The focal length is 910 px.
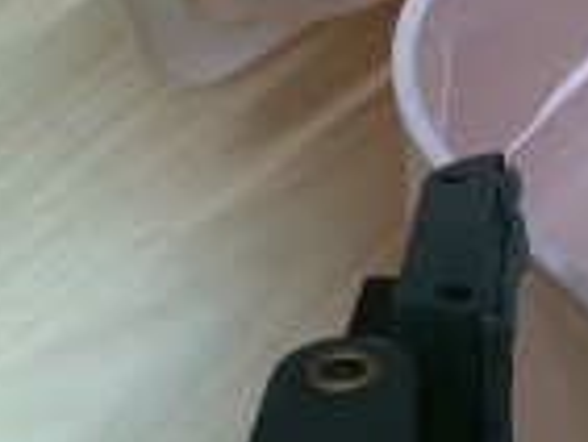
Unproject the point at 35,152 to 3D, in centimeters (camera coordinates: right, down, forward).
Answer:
(-6.6, -1.9, 26.4)

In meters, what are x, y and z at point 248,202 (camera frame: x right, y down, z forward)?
(-0.011, -0.005, 0.252)

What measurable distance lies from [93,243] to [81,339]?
0.083 ft

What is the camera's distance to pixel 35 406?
0.24m

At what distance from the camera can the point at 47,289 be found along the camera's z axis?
24.7 centimetres

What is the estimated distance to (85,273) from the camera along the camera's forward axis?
24.9 cm

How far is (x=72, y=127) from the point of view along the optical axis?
0.27 metres

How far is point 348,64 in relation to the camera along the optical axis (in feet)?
0.88

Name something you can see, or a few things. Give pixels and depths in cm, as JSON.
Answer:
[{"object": "pink box", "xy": [469, 2], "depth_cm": 12.2}]

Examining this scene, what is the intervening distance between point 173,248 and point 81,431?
1.93 inches

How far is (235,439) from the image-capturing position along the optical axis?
0.23 meters

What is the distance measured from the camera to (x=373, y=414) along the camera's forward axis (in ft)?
0.22

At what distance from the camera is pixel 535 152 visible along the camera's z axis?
23.3cm
